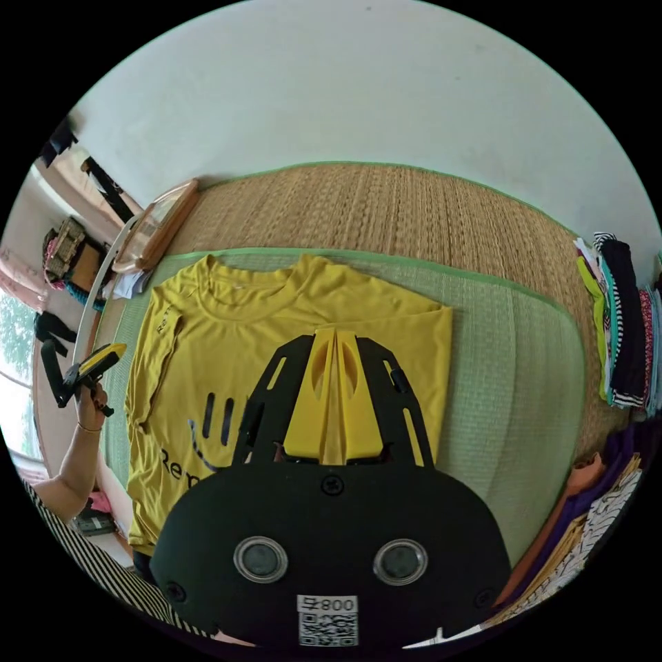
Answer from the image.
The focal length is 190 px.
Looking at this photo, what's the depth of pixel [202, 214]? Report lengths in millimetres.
419
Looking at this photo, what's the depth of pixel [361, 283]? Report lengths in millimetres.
276
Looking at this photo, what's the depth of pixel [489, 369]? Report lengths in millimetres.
215
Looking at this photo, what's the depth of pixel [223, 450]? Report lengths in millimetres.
246
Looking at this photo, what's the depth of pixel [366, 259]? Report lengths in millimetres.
287
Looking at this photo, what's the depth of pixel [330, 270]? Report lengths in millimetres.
283
